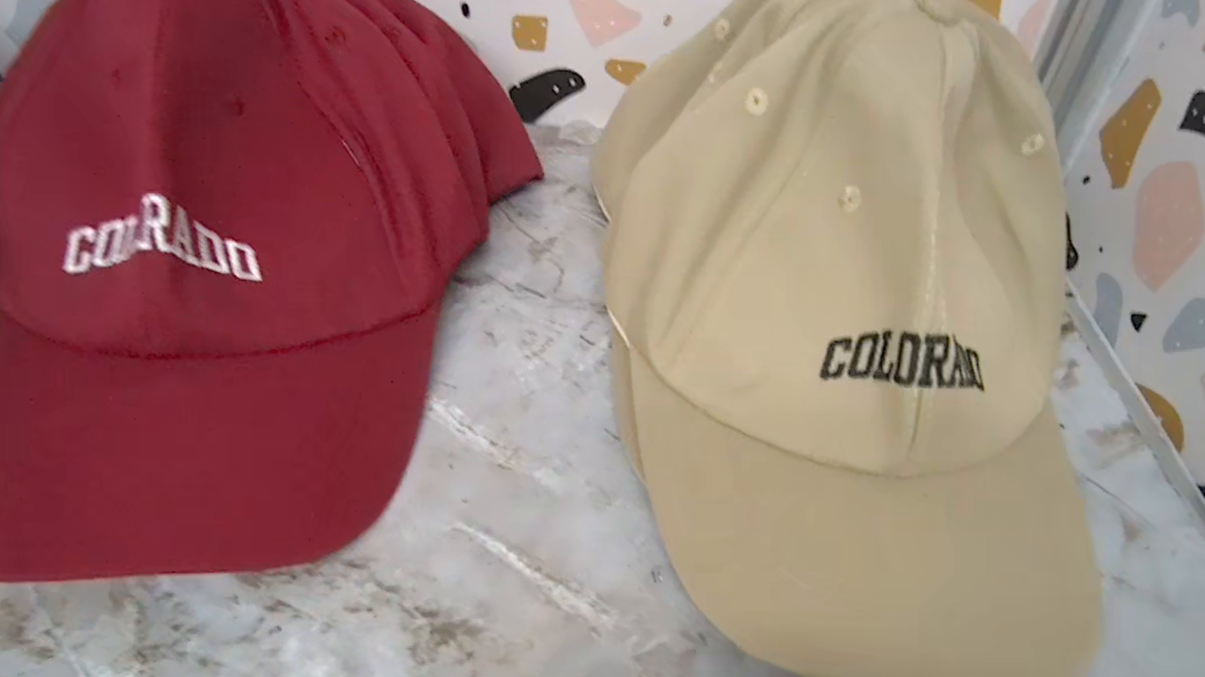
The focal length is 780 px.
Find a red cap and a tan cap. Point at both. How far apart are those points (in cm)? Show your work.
Red cap: at (254, 146), depth ≈ 28.4 cm
Tan cap: at (832, 199), depth ≈ 28.4 cm
Gap in the image plane ≈ 21.2 cm
Depth gap = 28.4 − 28.4 = 0.0 cm
Distance = √(gap in the image plane² + depth gap²) = √(21.2² + 0.0²) = 21.2 cm
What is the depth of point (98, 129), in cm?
27.6
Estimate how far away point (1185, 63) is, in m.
0.413
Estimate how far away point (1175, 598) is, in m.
0.294
